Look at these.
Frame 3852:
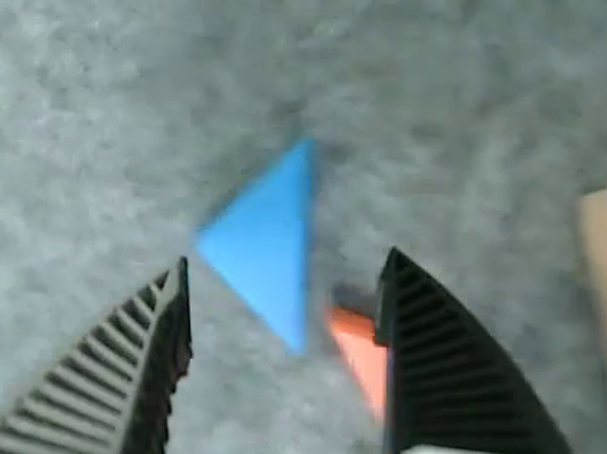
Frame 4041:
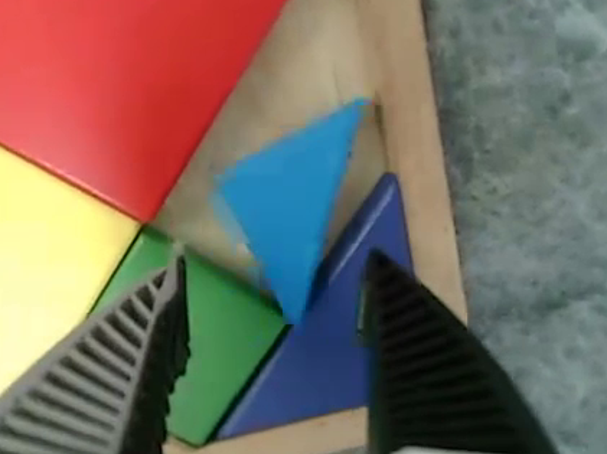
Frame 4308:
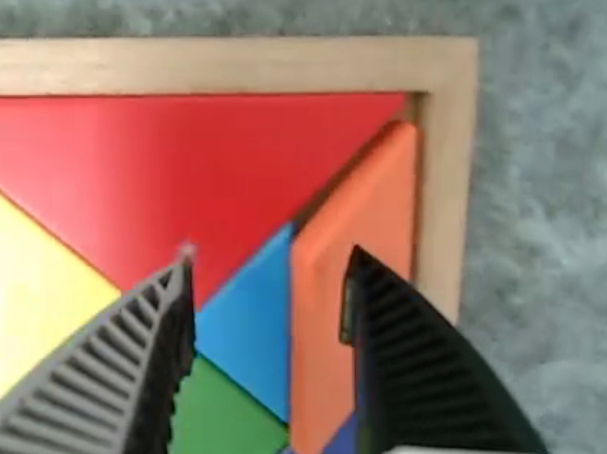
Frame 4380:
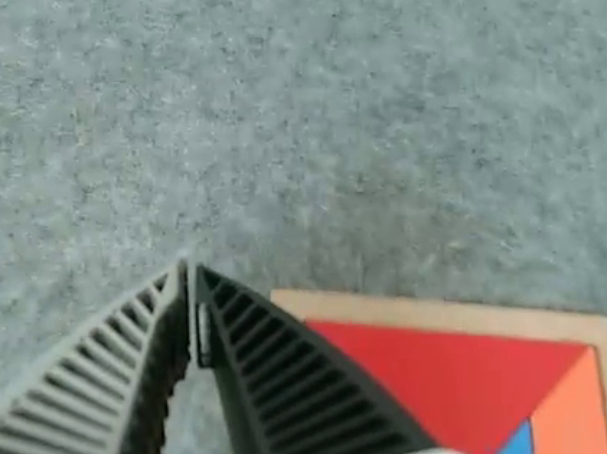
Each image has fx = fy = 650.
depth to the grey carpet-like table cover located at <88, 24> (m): 0.244
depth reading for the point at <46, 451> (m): 0.081
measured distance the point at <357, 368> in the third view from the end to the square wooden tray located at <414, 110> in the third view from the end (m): 0.056
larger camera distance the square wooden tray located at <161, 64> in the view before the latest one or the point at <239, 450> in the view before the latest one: point at <239, 450> in the view before the latest one
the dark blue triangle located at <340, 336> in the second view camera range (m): 0.140
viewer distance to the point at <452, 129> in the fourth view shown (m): 0.259
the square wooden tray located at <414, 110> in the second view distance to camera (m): 0.129
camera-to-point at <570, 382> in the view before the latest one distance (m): 0.171
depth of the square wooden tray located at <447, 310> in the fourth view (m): 0.222
